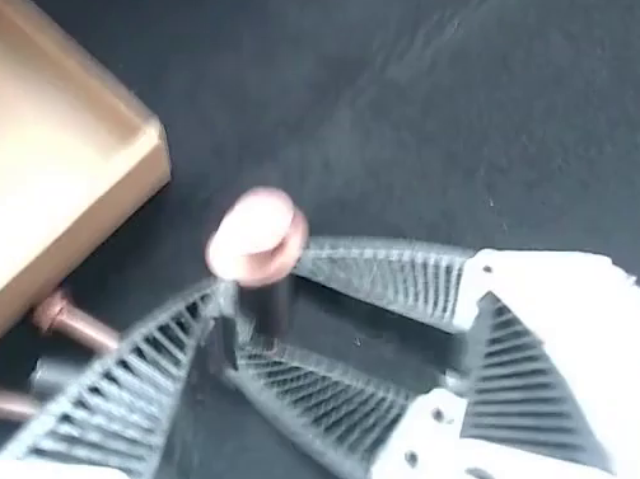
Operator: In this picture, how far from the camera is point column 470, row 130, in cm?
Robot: ~33.7 centimeters
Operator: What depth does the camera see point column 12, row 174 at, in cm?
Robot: ~26.1 centimeters
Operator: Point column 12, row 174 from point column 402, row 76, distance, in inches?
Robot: ~8.6 inches
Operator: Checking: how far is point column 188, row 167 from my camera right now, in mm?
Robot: ~290 millimeters
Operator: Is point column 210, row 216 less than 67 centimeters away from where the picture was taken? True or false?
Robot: true
